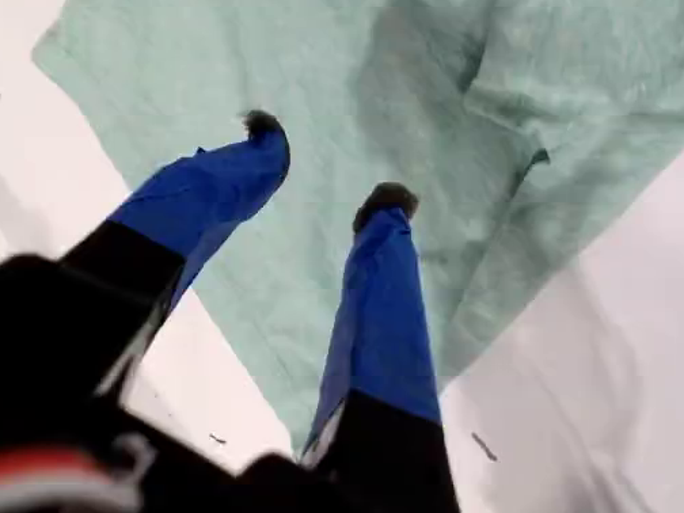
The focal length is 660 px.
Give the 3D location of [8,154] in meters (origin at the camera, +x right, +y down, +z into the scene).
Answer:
(-0.198, -0.061, 0.403)

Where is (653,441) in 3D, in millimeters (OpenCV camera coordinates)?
(133, 79, 285)

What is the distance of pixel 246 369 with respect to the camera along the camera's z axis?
1.220ft

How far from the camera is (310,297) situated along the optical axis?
1.120 feet

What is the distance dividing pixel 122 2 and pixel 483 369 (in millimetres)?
249

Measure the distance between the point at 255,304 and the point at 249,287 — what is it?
1.0 cm

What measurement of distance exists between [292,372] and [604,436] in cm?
15.8

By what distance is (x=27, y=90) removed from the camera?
0.381m

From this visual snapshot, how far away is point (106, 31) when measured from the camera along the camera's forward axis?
341 mm

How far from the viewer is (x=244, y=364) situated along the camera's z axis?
37.1 centimetres

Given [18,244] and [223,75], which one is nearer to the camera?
[223,75]

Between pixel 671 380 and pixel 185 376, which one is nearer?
pixel 671 380

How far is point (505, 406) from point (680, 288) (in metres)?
0.096

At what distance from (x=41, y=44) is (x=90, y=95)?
39 mm

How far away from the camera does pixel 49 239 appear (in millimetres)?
409

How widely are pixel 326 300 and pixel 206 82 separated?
121 mm

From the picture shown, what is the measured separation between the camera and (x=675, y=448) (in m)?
0.281

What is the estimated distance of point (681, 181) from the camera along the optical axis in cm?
24.7

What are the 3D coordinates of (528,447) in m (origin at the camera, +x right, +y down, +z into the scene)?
(0.087, 0.089, 0.312)

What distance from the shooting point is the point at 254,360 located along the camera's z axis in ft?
1.208

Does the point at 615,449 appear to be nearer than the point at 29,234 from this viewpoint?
Yes
